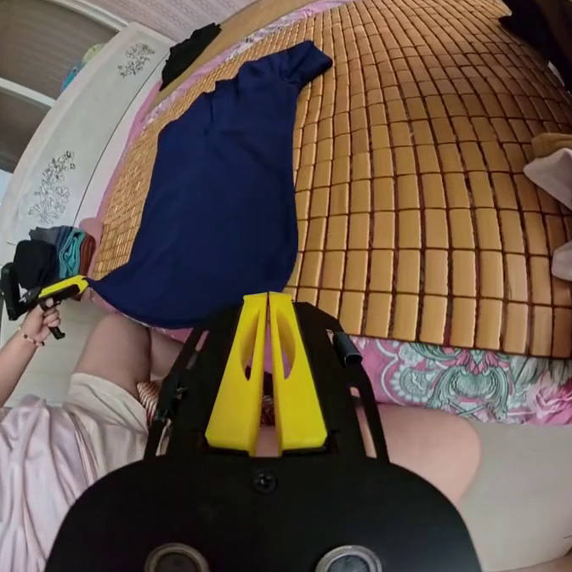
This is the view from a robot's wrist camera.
In this photo, does point x=395, y=146 lie less than 500 millimetres from the point the shot was taken from? Yes or no?
Yes

Point x=143, y=431 and point x=352, y=309: distance?
About 400 millimetres

How far into the scene is point x=93, y=125, counting from the camera?
About 899 millimetres

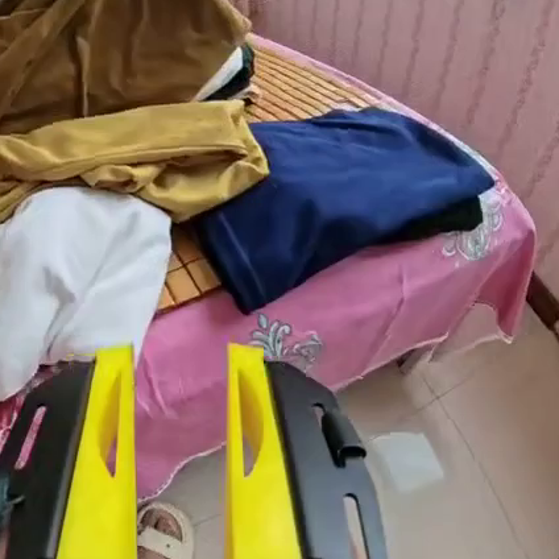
In this photo, does point x=158, y=328 lie less than 200 millimetres from the point the shot was taken from? Yes or no?
No

Point x=334, y=367 and point x=340, y=44: distance?
About 1784 millimetres

How far into the scene is point x=340, y=44, counting from the camera?
About 1677 millimetres

